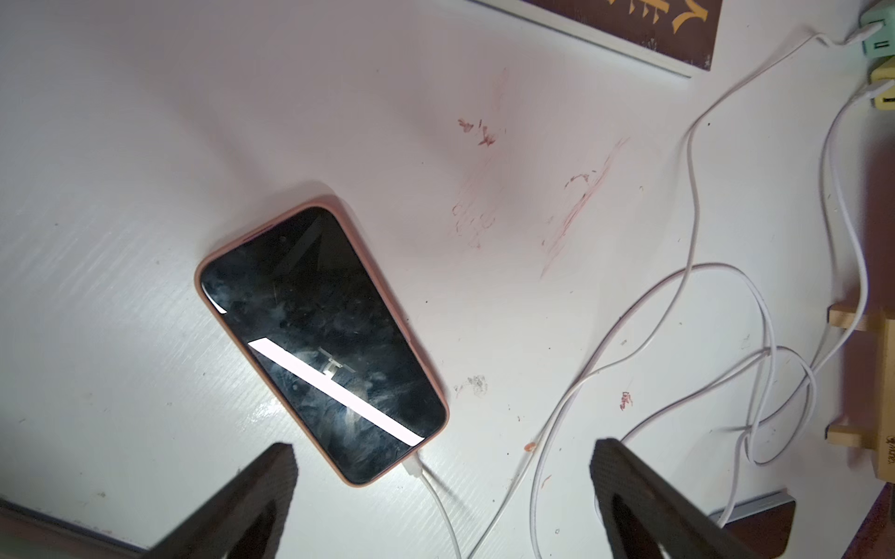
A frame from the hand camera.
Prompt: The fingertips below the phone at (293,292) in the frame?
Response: yes

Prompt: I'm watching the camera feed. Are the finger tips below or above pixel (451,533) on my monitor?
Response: above

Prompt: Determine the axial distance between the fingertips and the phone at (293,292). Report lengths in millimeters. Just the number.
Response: 79

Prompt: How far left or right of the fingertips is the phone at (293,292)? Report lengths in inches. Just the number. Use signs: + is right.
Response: -3.1

